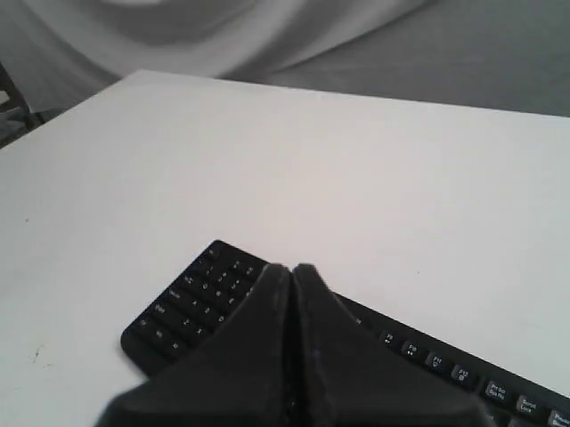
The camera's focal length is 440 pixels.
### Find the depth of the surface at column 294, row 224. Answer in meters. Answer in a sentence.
Measured from the camera, the surface at column 294, row 224 is 0.520 m away.

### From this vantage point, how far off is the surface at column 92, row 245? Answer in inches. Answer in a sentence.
Seen from the camera, the surface at column 92, row 245 lies at a depth of 22.7 in.

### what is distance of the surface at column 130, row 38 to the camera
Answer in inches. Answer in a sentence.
The distance between the lens and the surface at column 130, row 38 is 63.2 in.

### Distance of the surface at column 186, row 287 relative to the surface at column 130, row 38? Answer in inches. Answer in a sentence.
The straight-line distance between the surface at column 130, row 38 and the surface at column 186, row 287 is 55.7 in.

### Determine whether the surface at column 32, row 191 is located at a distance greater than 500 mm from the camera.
yes

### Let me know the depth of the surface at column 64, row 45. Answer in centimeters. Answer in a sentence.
In camera coordinates, the surface at column 64, row 45 has a depth of 176.1 cm.

